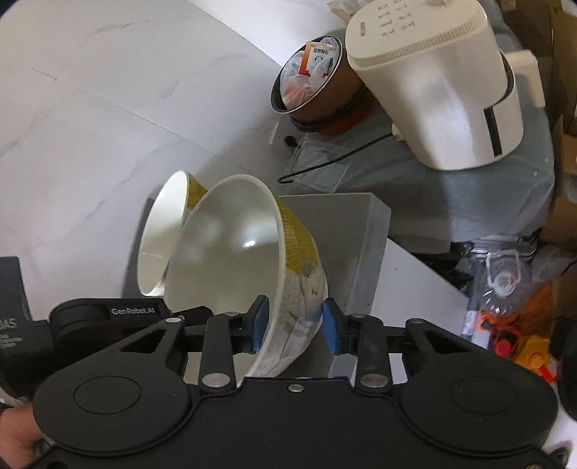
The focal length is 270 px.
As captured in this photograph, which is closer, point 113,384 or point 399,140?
point 113,384

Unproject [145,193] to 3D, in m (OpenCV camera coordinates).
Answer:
(-0.331, -0.100, 0.517)

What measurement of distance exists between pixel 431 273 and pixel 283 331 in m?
0.29

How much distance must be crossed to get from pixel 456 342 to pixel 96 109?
66.5cm

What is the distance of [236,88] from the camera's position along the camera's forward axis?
25.35 inches

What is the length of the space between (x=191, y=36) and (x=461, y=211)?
76.0 cm

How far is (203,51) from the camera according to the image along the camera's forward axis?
55.6cm

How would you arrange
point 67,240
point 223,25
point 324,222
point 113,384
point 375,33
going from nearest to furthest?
1. point 113,384
2. point 324,222
3. point 375,33
4. point 67,240
5. point 223,25

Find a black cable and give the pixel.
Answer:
(324, 162)

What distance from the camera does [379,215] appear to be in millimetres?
196

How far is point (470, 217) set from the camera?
0.39 meters

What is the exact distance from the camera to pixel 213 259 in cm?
22.0

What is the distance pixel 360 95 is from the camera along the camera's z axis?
50.5 cm

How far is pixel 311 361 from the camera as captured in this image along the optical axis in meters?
0.18

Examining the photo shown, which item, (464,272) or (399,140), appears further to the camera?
(464,272)

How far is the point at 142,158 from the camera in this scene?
1.653ft

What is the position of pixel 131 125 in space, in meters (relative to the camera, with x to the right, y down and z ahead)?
(-0.362, -0.250, 0.473)

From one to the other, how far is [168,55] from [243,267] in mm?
623
